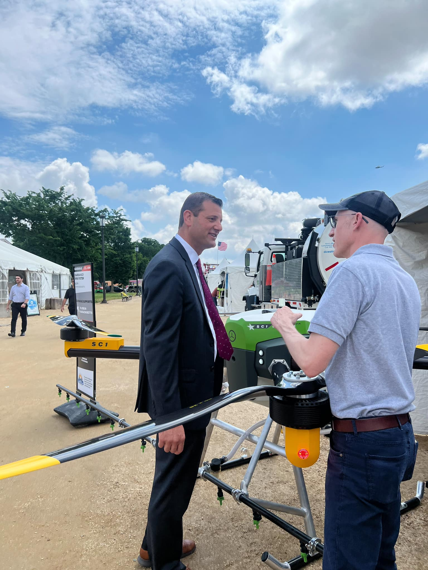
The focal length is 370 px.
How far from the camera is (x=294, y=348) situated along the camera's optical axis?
4.37ft

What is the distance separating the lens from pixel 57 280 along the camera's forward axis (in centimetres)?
2278

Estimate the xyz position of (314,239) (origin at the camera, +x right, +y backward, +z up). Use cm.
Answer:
(202, -745, 92)

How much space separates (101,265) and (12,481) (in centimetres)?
4093

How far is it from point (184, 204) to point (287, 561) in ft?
6.88

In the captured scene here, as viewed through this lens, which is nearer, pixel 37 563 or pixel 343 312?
pixel 343 312

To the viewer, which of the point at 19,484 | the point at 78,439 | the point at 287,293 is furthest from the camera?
the point at 287,293

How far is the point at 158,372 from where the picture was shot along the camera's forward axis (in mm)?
1724

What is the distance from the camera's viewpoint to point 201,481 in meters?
3.18

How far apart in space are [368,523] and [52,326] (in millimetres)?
14045

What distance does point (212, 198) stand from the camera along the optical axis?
82.4 inches

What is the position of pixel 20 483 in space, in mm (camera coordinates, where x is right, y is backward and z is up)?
(-1650, -3156, -1690)

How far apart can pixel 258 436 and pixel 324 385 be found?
115 inches

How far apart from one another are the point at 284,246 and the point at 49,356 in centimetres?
707

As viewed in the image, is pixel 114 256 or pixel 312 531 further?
pixel 114 256

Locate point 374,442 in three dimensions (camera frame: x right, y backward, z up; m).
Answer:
(0.56, -1.28, -0.54)

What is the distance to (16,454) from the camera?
365 centimetres

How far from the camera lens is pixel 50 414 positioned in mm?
4758

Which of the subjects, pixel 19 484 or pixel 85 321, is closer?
pixel 19 484

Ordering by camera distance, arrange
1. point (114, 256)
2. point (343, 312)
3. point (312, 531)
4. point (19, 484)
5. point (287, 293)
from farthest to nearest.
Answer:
point (114, 256) > point (287, 293) > point (19, 484) > point (312, 531) > point (343, 312)

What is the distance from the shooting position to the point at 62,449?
3.48ft

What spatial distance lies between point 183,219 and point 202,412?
3.85 feet

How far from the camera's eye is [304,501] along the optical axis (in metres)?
2.20
